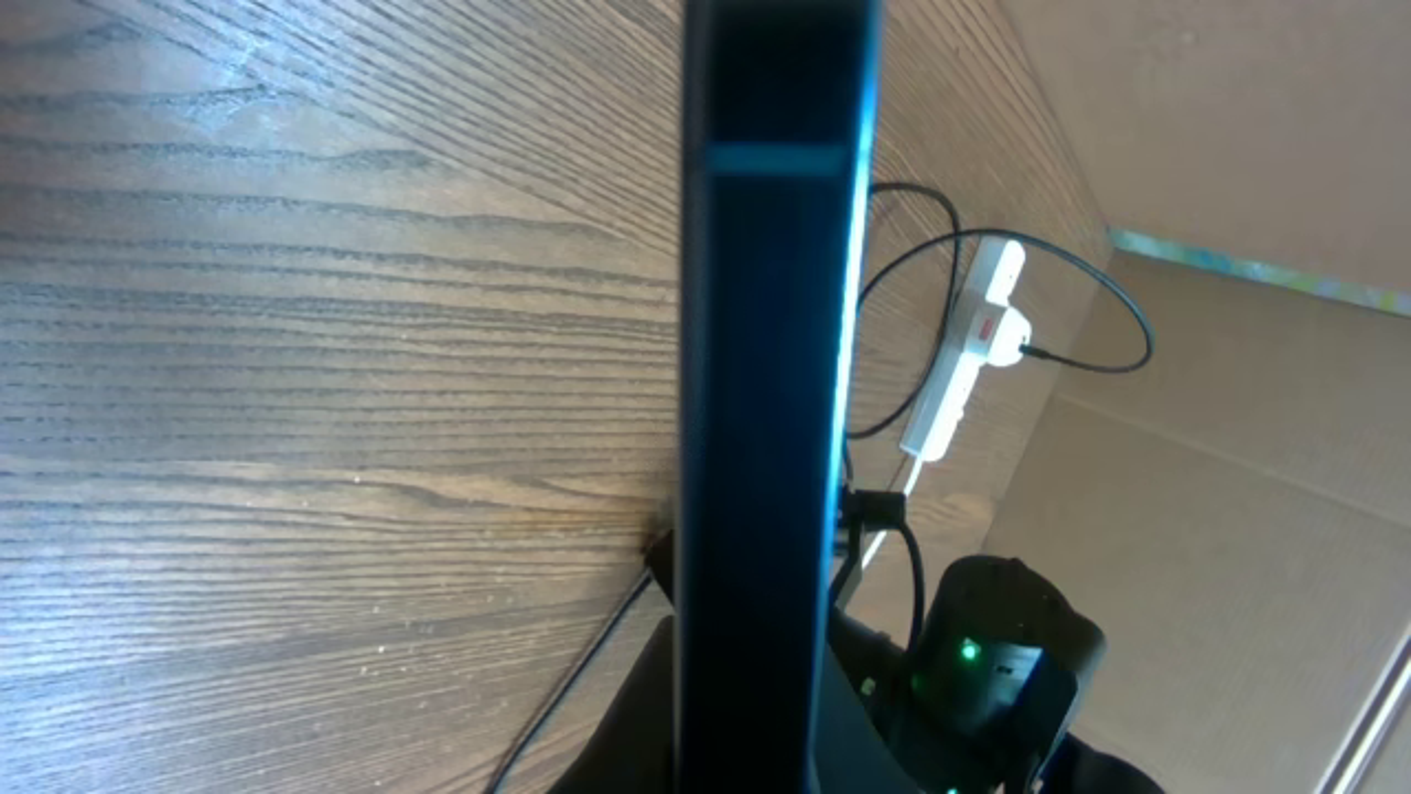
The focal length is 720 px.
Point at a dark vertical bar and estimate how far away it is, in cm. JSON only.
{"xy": [781, 54], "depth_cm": 4.3}
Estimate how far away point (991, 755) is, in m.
0.32
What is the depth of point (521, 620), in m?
0.37
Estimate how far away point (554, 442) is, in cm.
34.3
